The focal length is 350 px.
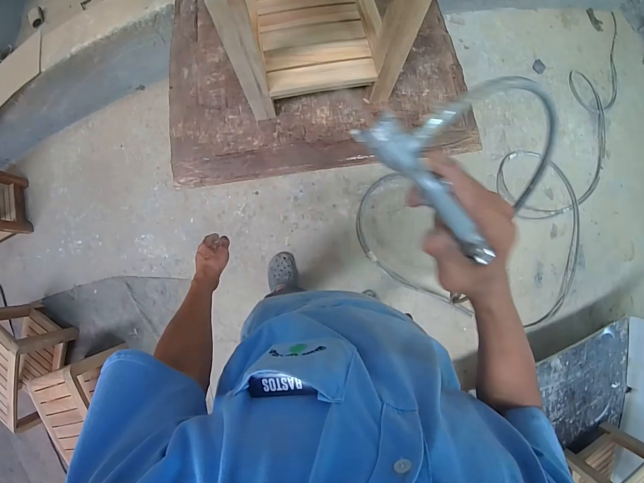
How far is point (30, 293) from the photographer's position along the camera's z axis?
1.354m

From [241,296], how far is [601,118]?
2.105 m

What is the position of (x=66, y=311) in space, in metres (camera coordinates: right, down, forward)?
(-1.244, 0.367, 1.338)

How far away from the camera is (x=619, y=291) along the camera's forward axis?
134.6cm

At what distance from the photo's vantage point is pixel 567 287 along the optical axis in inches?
53.17

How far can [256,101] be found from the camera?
2.060ft

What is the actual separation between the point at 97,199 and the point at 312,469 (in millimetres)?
1604

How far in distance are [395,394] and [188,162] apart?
663mm

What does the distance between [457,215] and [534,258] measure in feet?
4.774

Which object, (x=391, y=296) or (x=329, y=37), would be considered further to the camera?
(x=391, y=296)

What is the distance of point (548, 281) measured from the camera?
1.360 metres

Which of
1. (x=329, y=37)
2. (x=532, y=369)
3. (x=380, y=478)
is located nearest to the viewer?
(x=380, y=478)

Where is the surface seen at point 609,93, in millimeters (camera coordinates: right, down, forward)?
(1763, -853, 1407)

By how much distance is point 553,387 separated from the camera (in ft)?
3.576

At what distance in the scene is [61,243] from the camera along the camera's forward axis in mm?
1351

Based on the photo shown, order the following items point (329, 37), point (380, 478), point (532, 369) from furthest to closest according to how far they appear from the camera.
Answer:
point (329, 37)
point (532, 369)
point (380, 478)

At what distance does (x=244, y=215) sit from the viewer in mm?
1379

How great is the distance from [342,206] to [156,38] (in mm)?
995

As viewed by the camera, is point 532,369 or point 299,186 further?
point 299,186

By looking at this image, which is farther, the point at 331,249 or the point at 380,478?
the point at 331,249

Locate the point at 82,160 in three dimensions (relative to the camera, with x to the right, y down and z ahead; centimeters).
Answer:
(-115.0, -37.2, 134.5)

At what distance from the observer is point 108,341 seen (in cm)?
137.3

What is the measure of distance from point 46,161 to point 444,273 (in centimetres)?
189.2
